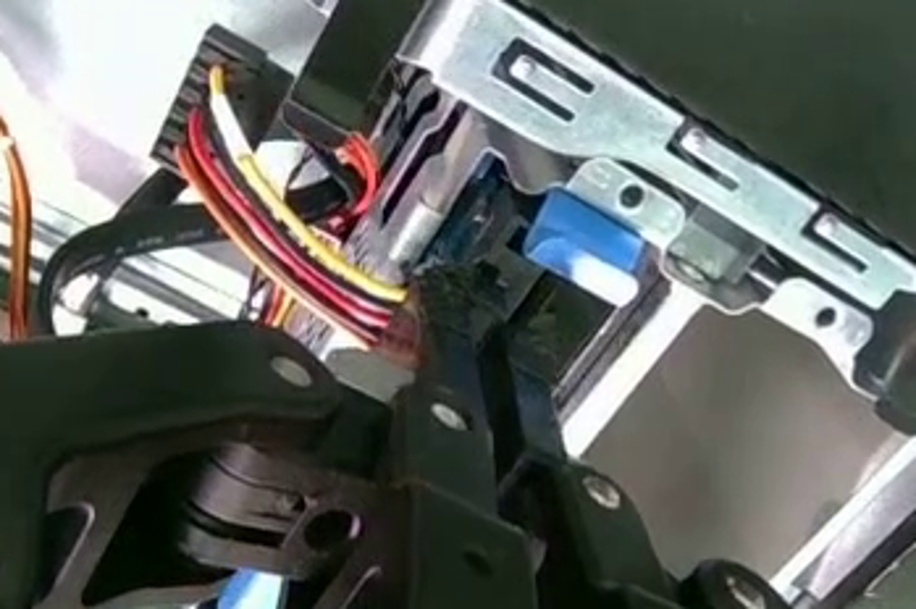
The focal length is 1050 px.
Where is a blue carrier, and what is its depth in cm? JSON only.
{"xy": [586, 234], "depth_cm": 14.5}
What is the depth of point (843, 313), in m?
0.152
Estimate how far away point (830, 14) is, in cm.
11.8
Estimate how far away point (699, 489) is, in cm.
23.5
